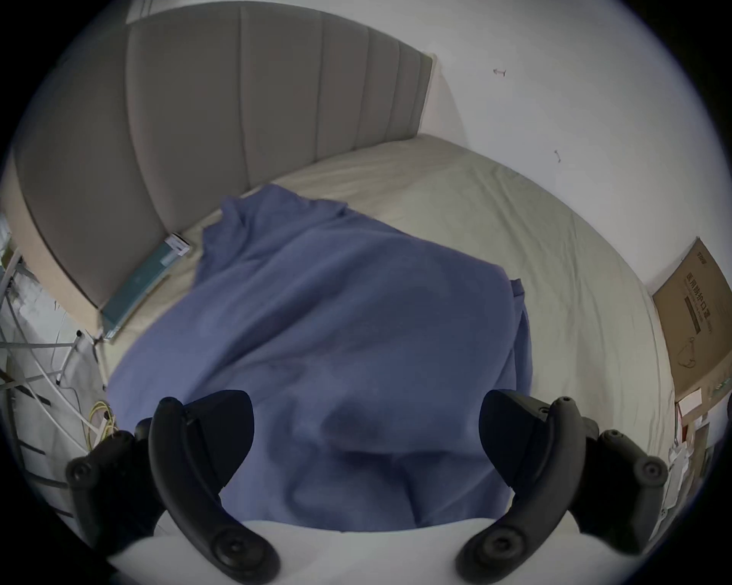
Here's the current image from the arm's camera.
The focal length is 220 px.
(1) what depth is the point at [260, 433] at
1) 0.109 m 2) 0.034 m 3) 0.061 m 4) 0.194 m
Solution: 1) 0.109 m
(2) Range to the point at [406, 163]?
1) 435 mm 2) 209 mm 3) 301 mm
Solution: 1) 435 mm
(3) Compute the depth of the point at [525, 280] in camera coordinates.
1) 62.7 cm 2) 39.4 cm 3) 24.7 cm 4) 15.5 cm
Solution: 3) 24.7 cm
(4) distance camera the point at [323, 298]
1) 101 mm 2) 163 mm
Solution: 2) 163 mm
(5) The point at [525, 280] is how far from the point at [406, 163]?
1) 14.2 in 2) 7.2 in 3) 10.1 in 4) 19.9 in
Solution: 1) 14.2 in
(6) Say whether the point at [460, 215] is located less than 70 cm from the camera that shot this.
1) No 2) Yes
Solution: 2) Yes
